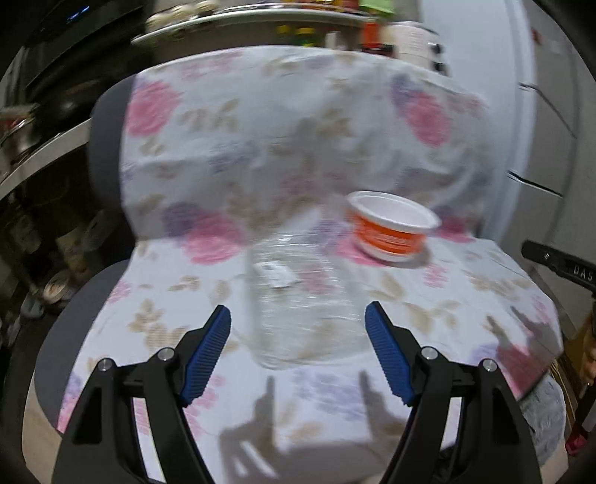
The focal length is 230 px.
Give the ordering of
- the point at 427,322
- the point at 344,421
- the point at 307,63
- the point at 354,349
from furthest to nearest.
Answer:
the point at 307,63, the point at 427,322, the point at 354,349, the point at 344,421

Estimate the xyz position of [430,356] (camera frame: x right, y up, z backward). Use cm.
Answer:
(4.9, -3.9, -6.7)

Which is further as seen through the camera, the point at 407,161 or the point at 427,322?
the point at 407,161

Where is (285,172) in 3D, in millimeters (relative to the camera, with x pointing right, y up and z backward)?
(-17, 119, -335)

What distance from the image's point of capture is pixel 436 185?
1.240 feet

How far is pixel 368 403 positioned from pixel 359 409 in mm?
10

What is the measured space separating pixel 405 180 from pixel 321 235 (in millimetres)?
187

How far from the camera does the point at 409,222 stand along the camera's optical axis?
35.8 centimetres

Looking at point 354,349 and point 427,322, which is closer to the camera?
point 354,349

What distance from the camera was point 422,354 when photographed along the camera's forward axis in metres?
0.069

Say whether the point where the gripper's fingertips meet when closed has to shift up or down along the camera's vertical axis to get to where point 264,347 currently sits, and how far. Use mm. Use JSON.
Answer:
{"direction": "down", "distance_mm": 60}

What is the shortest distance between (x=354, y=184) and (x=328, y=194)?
49 millimetres

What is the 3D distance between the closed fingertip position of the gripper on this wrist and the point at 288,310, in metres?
0.123

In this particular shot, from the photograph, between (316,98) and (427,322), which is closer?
(427,322)

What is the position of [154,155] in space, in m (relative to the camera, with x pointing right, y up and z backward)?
(-0.224, 0.150, -0.285)

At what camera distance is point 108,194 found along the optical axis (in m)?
0.297

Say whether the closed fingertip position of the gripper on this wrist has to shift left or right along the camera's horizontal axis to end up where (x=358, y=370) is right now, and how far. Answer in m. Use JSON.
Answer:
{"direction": "right", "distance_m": 0.055}

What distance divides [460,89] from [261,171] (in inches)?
18.21

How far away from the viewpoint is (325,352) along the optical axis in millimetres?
200

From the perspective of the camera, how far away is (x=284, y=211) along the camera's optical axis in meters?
0.373

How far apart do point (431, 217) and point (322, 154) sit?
0.660ft

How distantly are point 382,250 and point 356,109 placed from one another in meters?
0.227

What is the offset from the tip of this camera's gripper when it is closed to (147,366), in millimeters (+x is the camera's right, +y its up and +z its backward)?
(-53, -6, 69)

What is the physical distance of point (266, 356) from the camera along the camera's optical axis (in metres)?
0.199

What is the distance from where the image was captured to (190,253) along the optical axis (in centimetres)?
35.4

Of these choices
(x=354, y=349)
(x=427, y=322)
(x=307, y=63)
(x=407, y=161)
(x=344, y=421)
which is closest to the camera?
(x=344, y=421)

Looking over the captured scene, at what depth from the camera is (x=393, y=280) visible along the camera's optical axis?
29.4 cm
